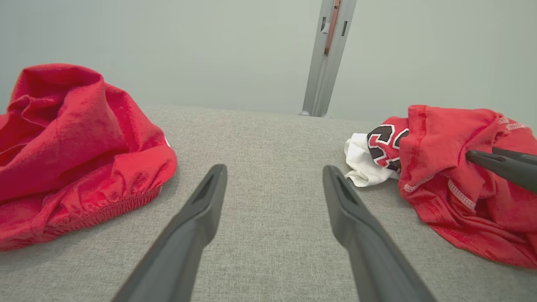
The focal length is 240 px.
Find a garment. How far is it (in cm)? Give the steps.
Pixel: (68, 162)
Endpoints: (18, 78), (73, 230)
Apparent size = √((73 − 18)² + (230 − 78)²) = 162 px
Real size ≈ 12.2 cm
Distance = focal length × real size ÷ apparent size = 240 × 12.2 ÷ 162 = 18.1 cm
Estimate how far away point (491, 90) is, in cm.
72.5
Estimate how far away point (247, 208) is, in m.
0.230
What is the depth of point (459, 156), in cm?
20.7
